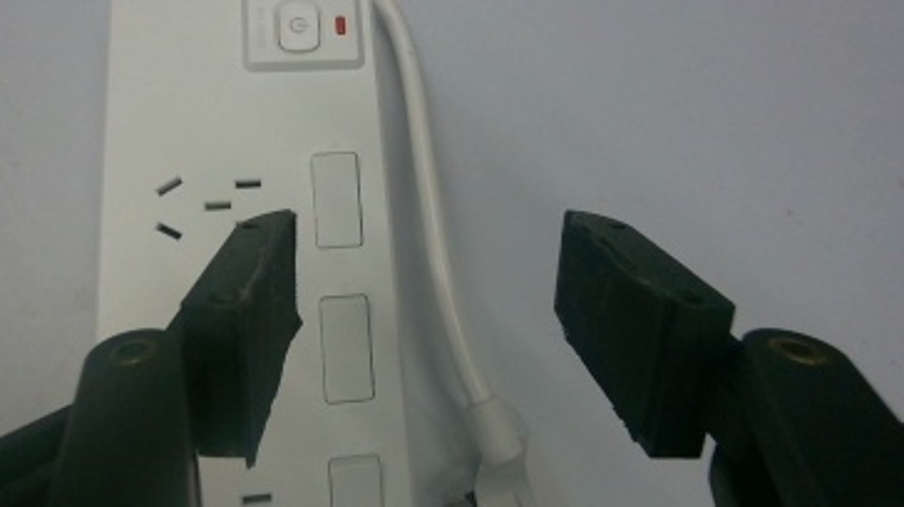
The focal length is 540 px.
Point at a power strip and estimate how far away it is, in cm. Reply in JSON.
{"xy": [242, 105], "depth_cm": 16.9}
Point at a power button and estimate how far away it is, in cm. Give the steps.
Pixel: (296, 13)
Edge pixels: (279, 26), (319, 26)
Size in the image = 319 − 279 = 40 px
Actual size ≈ 1.3 cm
Depth = focal length × actual size / size in the image = 540 × 1.3 / 40 = 17.6 cm
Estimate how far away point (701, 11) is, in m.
0.219
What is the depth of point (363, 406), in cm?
15.1
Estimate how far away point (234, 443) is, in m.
0.072
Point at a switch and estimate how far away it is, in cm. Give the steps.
Pixel: (356, 480)
Edge pixels: (331, 485), (381, 485)
Size in the image = 381 − 331 = 50 px
Actual size ≈ 1.3 cm
Depth = focal length × actual size / size in the image = 540 × 1.3 / 50 = 14.0 cm
